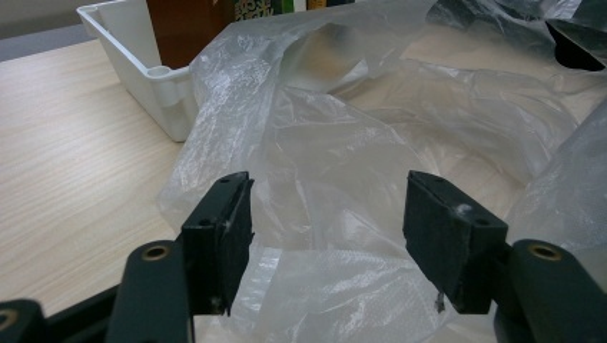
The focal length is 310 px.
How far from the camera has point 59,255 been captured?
207 millimetres

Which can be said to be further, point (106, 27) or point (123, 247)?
point (106, 27)

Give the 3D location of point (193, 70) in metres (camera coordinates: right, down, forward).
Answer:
(-0.055, -0.051, 0.156)

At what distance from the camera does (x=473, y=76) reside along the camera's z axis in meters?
0.264

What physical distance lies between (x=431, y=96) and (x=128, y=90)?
1.078ft

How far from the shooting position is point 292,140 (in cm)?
16.0

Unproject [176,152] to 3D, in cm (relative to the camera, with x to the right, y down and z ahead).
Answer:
(-11.6, -1.8, 28.3)

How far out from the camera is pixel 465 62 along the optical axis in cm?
27.9

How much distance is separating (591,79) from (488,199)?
0.127 meters

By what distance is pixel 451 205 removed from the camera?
0.079m

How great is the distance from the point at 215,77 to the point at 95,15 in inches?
11.02

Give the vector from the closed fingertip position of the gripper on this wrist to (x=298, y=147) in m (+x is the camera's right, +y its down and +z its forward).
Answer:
(-0.012, -0.020, 0.049)

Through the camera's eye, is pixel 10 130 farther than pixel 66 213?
Yes

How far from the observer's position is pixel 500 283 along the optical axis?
67 millimetres

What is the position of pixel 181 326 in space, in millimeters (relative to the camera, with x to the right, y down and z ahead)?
(-19, 24, 48)

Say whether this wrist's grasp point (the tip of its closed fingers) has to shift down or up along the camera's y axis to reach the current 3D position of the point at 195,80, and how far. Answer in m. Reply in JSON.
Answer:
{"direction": "up", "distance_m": 0.053}

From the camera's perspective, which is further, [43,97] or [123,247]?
[43,97]

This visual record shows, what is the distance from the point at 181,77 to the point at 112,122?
5.34 inches

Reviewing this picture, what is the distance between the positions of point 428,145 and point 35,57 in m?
0.501

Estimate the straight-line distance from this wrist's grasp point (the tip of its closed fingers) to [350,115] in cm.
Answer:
6.3

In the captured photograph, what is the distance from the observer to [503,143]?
0.259m

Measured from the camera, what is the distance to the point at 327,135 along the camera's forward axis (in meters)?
0.161

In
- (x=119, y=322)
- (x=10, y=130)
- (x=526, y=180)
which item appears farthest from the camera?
(x=10, y=130)

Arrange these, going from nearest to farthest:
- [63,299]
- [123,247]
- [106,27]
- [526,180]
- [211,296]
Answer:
[211,296] < [63,299] < [123,247] < [526,180] < [106,27]

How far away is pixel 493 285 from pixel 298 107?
0.117 m

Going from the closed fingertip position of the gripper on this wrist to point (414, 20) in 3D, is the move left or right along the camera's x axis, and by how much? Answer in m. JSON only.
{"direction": "right", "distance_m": 0.069}

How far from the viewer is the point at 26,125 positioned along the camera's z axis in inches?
12.03
